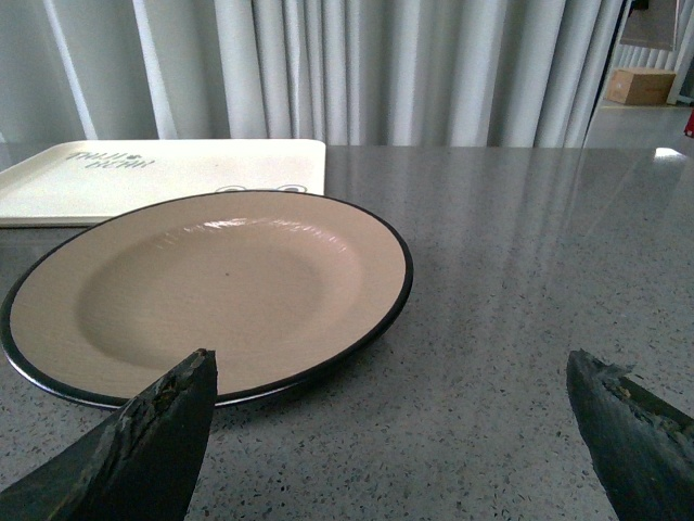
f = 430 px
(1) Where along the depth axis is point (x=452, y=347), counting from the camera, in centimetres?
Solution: Around 26.8 centimetres.
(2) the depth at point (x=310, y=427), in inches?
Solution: The camera is 8.5 inches from point (x=310, y=427).
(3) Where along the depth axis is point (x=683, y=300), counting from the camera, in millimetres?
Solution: That's 315 millimetres.
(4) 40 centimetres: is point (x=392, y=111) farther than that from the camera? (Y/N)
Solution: Y.
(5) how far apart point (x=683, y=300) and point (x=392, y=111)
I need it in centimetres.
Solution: ~47.9 centimetres
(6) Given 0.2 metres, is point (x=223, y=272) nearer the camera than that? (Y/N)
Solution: N.
